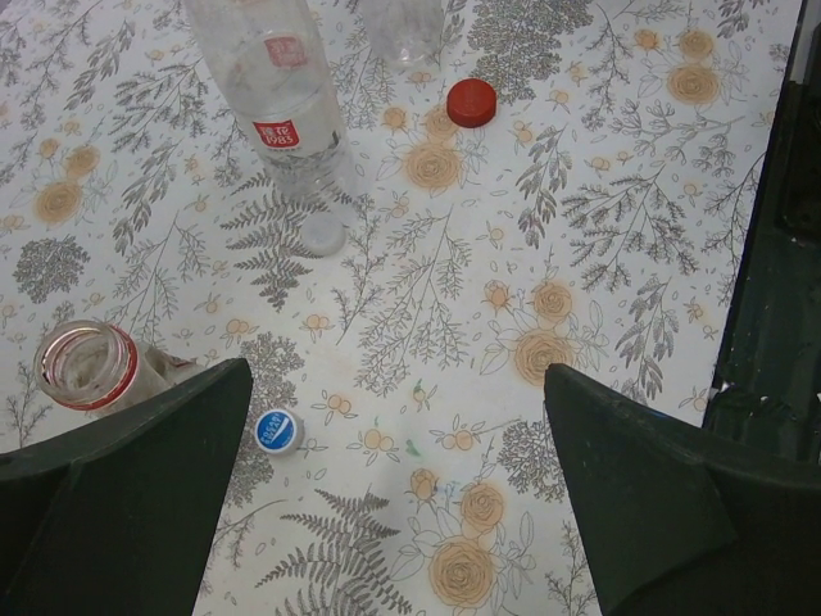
**position of the labelled bottle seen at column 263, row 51 wrt camera, x right, y down, z forward, units cm?**
(-7.2, -13.7, 26.3)

